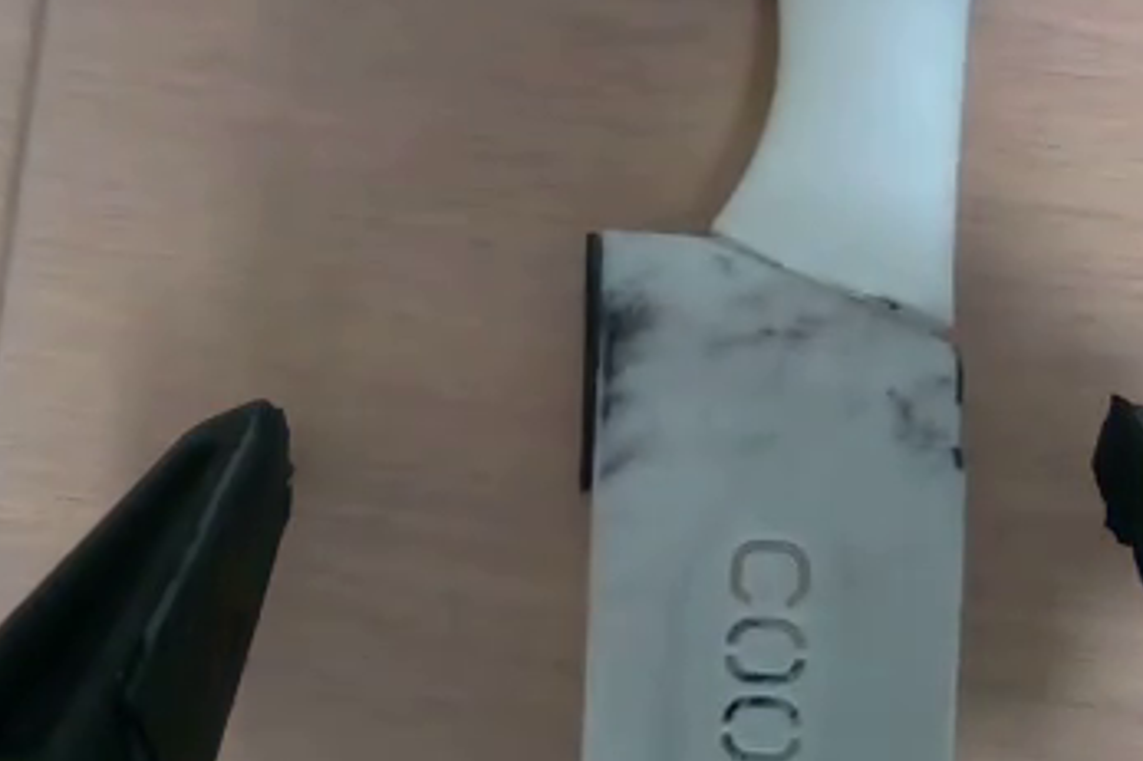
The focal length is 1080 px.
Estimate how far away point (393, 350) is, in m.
0.158
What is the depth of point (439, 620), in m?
0.154
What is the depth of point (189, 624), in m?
0.100
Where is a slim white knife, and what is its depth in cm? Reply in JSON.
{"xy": [775, 377], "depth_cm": 13.9}
